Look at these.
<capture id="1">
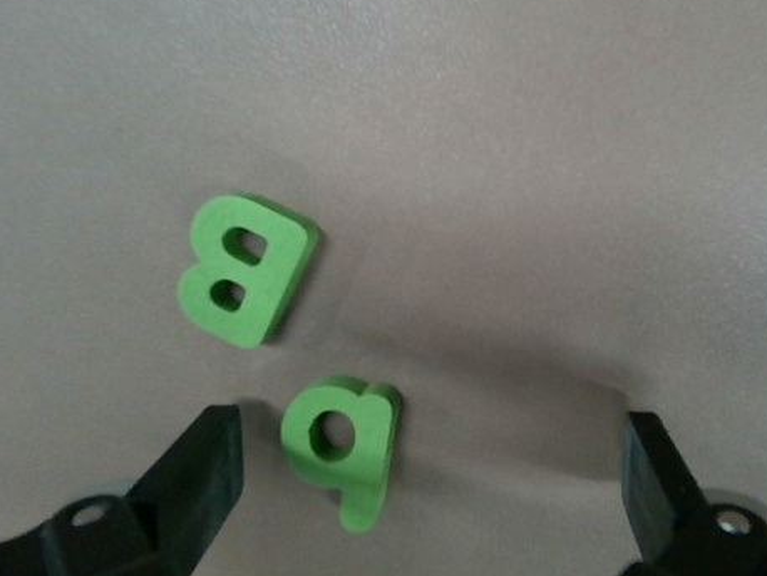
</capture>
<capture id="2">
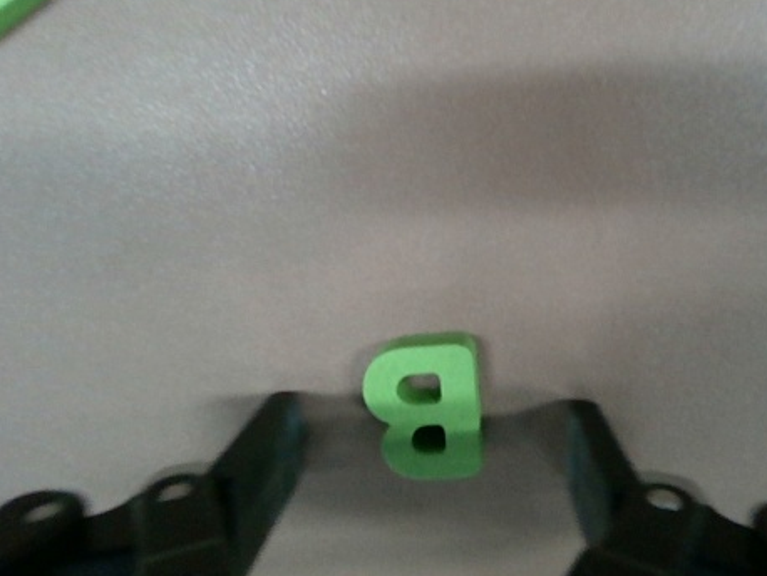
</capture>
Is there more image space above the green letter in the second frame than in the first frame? Yes
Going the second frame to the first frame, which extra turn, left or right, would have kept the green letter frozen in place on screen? Left
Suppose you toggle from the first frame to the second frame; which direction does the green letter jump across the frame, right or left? Right
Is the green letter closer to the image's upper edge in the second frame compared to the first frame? No
